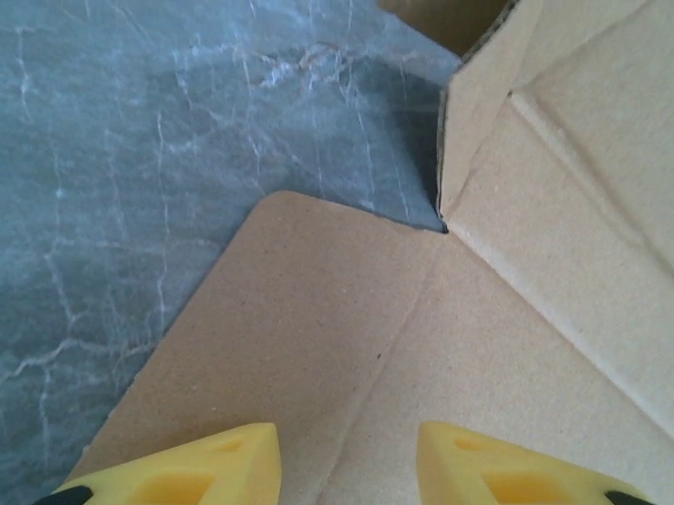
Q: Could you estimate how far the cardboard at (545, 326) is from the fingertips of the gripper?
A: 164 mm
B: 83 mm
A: B
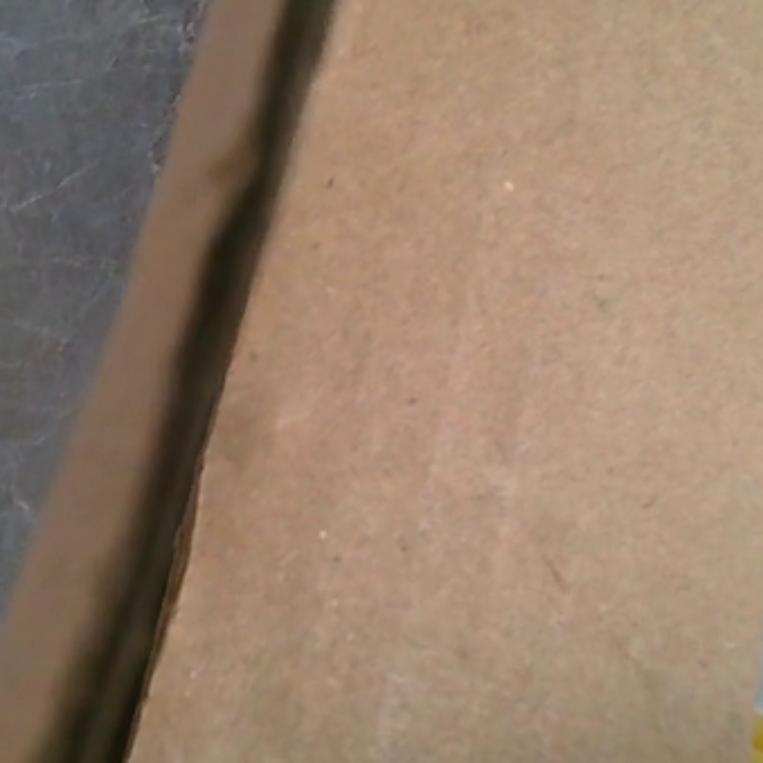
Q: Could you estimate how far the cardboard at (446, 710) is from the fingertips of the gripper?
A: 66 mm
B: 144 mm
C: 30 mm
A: C
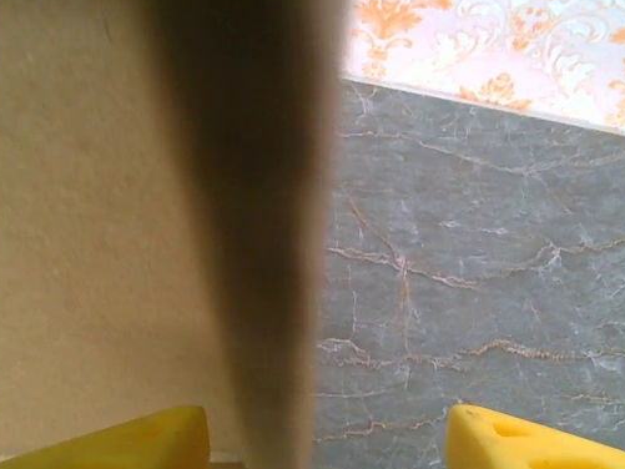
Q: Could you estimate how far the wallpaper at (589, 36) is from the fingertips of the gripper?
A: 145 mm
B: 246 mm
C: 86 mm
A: B
